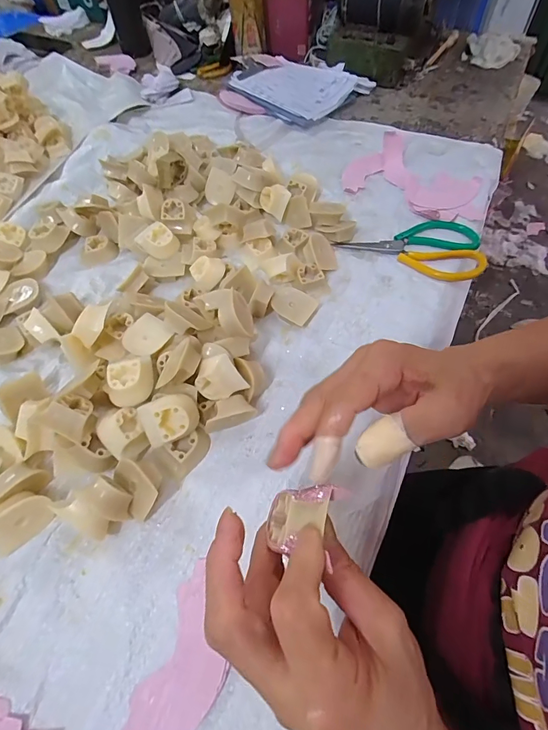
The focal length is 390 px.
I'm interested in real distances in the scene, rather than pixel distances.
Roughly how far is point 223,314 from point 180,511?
7.17 inches

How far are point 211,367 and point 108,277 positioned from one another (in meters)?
0.234

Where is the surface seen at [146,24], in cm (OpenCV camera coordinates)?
(-28.4, -77.1, 81.7)

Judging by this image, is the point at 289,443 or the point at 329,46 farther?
the point at 329,46

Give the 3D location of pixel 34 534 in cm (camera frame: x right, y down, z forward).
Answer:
(-20.3, 14.1, 35.2)

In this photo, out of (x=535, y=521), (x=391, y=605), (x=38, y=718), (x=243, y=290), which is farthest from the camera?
(x=243, y=290)

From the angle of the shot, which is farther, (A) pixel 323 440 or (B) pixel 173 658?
(B) pixel 173 658

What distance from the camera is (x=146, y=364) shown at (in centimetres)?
38.0

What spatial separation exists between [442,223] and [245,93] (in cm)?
46.1

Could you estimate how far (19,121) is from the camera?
1.983ft

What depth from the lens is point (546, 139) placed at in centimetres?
172.5

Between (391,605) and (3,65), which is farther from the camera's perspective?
(3,65)

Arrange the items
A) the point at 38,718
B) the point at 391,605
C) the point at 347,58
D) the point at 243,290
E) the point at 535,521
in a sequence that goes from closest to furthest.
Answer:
the point at 391,605
the point at 535,521
the point at 38,718
the point at 243,290
the point at 347,58

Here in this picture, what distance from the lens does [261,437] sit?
1.274 ft

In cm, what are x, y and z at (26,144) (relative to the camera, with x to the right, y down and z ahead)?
(-39.9, -36.1, 61.3)

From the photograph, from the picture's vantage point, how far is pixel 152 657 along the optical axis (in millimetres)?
308

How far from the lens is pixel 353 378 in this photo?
0.226 metres

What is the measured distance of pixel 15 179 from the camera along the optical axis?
57.0cm

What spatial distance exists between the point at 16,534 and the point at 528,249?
1.690 m

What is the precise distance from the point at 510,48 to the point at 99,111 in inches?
32.22

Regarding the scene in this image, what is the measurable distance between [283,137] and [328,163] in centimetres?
10.5

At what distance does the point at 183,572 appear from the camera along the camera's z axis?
1.098 feet

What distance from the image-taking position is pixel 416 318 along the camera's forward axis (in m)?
0.441
